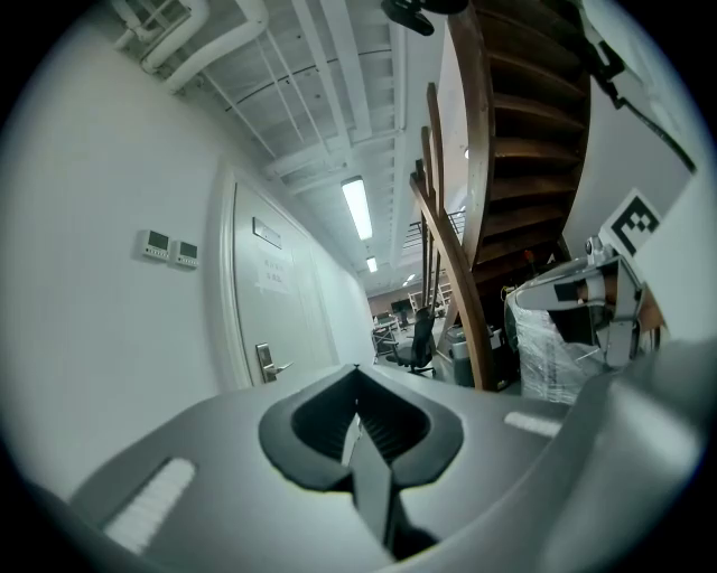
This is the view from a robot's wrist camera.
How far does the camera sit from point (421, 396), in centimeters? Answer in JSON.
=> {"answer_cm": 6}
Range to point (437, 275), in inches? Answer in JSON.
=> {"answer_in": 69}
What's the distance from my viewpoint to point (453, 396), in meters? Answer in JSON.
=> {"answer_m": 0.06}
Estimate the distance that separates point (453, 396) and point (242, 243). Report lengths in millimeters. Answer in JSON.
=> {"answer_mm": 878}
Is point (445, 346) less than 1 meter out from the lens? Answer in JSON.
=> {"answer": false}
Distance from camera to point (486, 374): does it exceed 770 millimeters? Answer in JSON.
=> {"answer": true}
